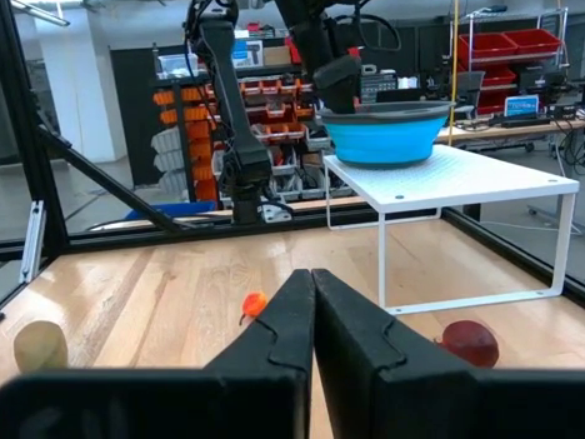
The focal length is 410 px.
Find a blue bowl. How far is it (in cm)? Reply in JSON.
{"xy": [383, 136], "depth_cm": 53.2}
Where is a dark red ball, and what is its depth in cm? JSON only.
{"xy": [469, 339], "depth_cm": 35.0}
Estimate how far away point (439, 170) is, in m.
0.529
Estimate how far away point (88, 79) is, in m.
4.885
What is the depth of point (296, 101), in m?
2.253
